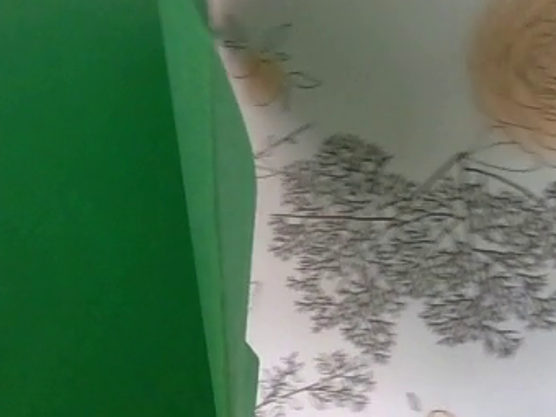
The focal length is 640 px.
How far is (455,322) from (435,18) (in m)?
0.072

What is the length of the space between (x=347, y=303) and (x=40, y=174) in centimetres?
8.7

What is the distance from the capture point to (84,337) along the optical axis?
13.6 centimetres

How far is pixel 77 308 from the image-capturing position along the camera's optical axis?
0.450 feet

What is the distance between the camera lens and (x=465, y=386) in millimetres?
158

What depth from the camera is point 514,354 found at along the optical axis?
15.0cm

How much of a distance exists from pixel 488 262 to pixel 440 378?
0.033m

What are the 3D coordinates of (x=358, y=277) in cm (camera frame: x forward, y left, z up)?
(17.2, -2.1, -1.8)

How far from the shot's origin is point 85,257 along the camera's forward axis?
0.463 ft

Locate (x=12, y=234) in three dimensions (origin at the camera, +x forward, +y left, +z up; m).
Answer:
(0.135, 0.059, -0.006)

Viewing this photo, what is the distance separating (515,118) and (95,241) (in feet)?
0.318

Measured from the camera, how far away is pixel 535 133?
142 mm

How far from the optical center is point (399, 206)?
0.162m

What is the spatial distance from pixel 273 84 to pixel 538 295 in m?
0.087

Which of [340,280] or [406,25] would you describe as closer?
[406,25]

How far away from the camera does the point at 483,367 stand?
0.155m

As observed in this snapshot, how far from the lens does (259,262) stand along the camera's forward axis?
19.1 centimetres

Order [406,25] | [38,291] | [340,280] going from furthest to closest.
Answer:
1. [340,280]
2. [406,25]
3. [38,291]

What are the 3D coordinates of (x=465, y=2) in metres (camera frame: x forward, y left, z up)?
(0.147, -0.041, 0.045)

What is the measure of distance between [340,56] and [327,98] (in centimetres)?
1.1

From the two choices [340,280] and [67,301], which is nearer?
[67,301]

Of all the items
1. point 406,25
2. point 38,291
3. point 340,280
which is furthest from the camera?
point 340,280

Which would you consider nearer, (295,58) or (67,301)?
(67,301)
